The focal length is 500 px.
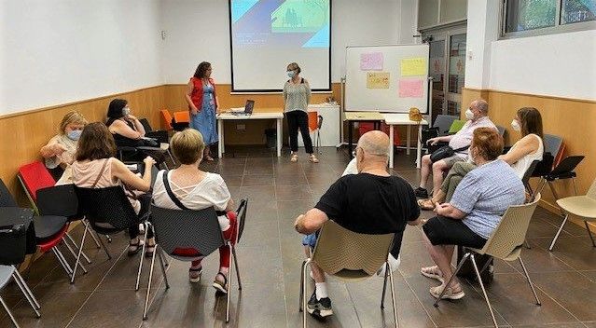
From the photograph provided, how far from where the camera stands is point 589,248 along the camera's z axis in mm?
4047

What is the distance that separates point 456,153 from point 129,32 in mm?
4650

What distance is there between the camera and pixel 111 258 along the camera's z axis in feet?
12.9

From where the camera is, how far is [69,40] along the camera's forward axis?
4.88 m

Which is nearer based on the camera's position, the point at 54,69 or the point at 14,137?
the point at 14,137

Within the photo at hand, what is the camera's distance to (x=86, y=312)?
10.0ft

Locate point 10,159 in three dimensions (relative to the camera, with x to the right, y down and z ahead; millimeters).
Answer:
(-2120, -31, 3654)

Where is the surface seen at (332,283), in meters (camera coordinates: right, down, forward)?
(0.24, 0.84, 3.45)

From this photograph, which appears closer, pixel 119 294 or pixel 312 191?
pixel 119 294

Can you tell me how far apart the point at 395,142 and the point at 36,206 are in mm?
6014

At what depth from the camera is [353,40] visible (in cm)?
925

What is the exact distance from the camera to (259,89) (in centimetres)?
930

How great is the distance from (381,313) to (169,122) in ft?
19.9

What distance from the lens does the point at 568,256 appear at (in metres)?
3.88

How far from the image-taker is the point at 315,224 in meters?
2.44

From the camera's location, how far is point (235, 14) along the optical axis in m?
9.00

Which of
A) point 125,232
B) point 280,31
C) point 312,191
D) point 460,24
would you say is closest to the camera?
point 125,232

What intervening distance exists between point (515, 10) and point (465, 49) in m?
1.17

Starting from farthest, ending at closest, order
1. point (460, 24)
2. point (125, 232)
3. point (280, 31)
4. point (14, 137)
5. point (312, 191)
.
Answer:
point (280, 31)
point (460, 24)
point (312, 191)
point (125, 232)
point (14, 137)

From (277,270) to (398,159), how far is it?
4.67 metres

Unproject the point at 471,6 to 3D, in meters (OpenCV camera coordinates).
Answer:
(2.33, -2.11, 6.64)

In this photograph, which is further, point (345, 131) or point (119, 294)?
point (345, 131)

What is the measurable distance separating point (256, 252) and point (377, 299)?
3.88 ft
